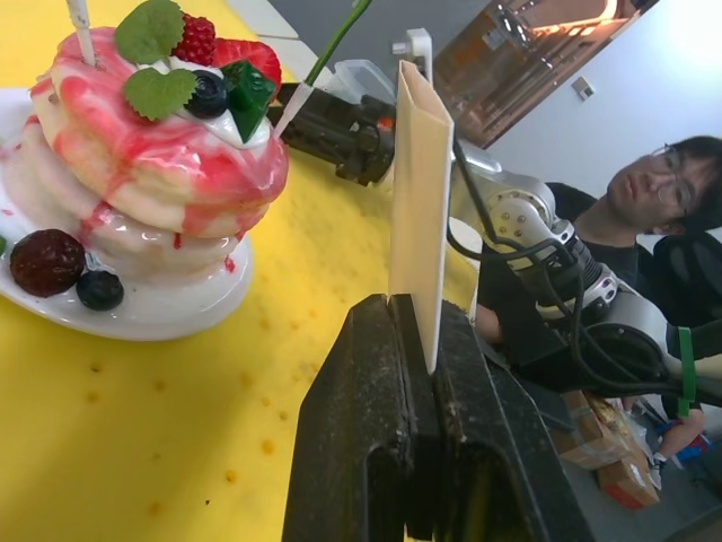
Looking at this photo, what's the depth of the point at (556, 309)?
~37.8 cm.
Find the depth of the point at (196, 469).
~14.3 cm.
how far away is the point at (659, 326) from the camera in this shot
~37.5 cm.
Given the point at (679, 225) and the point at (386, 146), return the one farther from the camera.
The point at (679, 225).
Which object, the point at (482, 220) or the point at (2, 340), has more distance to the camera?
The point at (482, 220).
